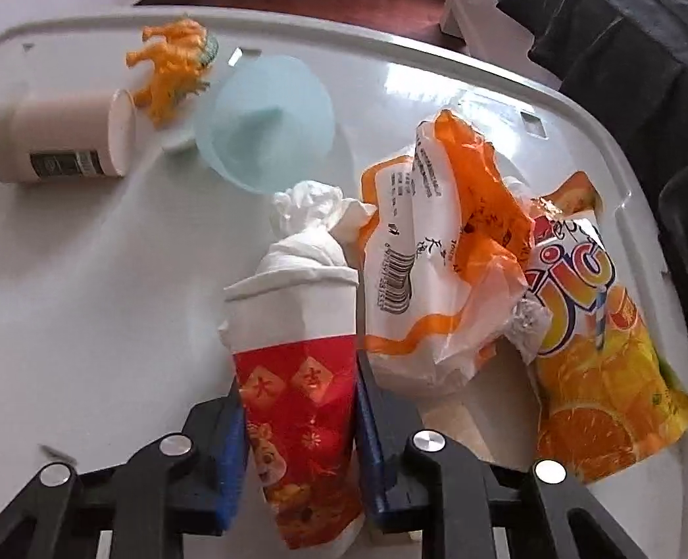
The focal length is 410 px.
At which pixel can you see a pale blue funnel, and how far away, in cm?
(267, 123), 16.2 cm

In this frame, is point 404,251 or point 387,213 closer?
point 404,251

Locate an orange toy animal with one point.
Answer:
[175,64]

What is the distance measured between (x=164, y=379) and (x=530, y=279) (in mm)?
149

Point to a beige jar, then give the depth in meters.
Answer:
(56, 136), 0.151 meters

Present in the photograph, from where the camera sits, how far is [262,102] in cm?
15.6

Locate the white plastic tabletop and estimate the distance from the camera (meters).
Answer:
(4, 307), 0.134 meters

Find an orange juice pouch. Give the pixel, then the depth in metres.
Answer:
(602, 340), 0.127 metres

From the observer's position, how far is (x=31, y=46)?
0.243m

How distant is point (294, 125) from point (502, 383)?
0.145 meters

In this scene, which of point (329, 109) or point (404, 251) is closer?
point (404, 251)

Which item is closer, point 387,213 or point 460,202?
point 460,202

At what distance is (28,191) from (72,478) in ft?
0.606

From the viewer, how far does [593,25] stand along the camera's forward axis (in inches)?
13.39

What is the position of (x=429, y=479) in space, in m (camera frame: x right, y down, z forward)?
(0.018, 0.040, 0.073)

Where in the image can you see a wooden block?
[466,421]

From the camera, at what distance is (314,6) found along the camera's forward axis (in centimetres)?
119.9

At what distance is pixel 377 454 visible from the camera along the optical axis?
79 millimetres

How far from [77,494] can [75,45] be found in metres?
0.358

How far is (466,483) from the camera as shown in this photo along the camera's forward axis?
0.221ft

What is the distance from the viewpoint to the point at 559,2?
399mm

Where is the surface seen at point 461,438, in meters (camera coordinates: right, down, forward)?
(0.036, 0.048, 0.112)

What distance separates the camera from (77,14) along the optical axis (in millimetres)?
269
